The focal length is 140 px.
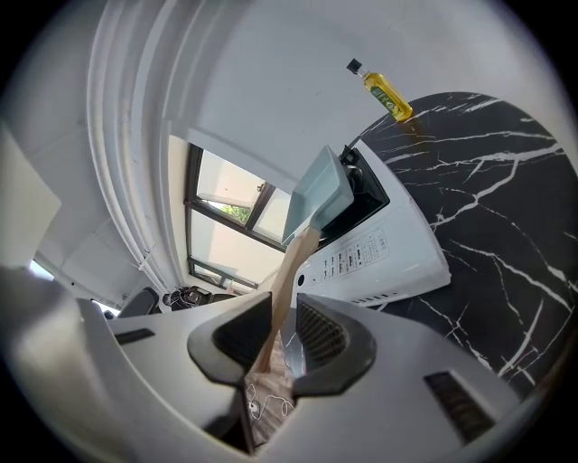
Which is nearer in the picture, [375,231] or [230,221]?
[375,231]

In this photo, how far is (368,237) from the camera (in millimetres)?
155

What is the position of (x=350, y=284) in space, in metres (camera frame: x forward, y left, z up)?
(0.147, -0.075, -0.066)

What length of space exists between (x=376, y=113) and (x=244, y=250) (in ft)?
7.354

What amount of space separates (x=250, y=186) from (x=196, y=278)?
3276mm

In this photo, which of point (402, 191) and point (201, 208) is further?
point (201, 208)

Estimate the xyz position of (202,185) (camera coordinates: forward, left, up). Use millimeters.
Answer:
(1478, 1037, 520)

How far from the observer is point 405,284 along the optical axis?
10.0 cm

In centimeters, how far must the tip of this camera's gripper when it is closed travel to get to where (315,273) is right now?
12.4

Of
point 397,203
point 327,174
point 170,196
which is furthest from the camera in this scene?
point 170,196

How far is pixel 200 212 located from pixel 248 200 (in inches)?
25.50

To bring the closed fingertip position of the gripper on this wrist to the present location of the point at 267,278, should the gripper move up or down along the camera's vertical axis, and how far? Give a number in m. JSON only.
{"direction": "down", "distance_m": 0.995}

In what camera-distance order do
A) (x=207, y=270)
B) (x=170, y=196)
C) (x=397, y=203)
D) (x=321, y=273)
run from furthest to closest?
(x=207, y=270) → (x=170, y=196) → (x=321, y=273) → (x=397, y=203)

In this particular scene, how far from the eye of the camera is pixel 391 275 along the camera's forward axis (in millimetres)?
111

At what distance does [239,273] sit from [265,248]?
1.219 m

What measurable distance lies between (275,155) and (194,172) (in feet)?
3.211

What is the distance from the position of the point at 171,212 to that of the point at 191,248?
133.8 cm

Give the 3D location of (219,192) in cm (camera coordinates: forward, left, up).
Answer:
(155.9, 83.5, 44.7)

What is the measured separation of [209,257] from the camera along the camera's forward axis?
97.39 inches

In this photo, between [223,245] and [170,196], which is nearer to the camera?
[170,196]

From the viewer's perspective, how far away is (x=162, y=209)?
1252 mm

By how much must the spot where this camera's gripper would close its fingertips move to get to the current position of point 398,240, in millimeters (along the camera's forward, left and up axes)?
(10, -120, 40)

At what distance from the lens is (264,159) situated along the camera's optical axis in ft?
2.828

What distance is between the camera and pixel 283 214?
5.126 ft

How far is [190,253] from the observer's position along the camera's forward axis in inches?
96.76

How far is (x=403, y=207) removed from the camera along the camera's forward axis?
12.5 cm

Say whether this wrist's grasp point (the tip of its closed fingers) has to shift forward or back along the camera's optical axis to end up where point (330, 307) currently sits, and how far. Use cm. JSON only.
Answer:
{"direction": "back", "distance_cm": 2.8}
